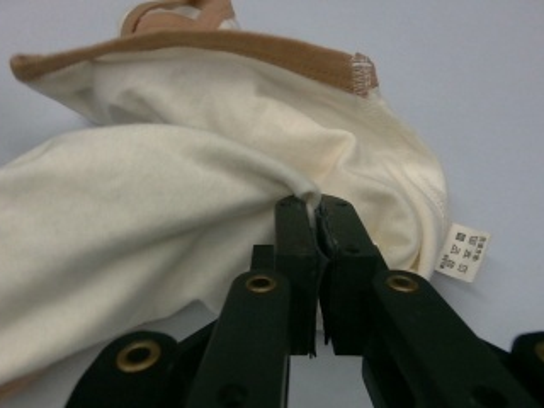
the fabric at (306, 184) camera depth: 10.8 centimetres.
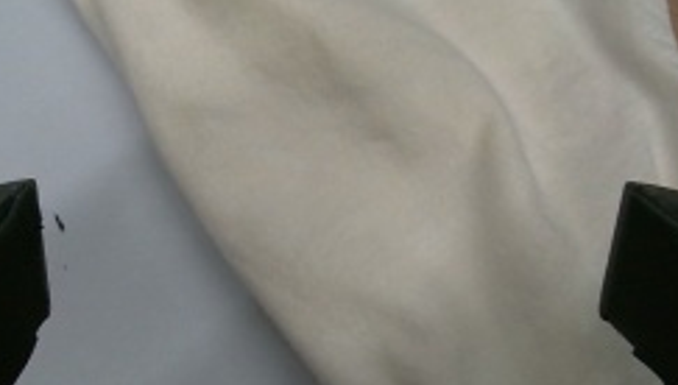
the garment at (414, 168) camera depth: 13.8 centimetres.
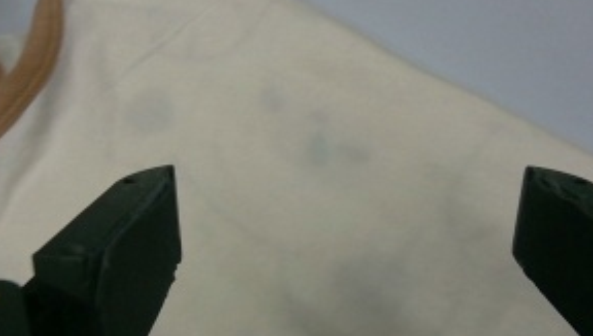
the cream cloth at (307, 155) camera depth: 17.4 centimetres.
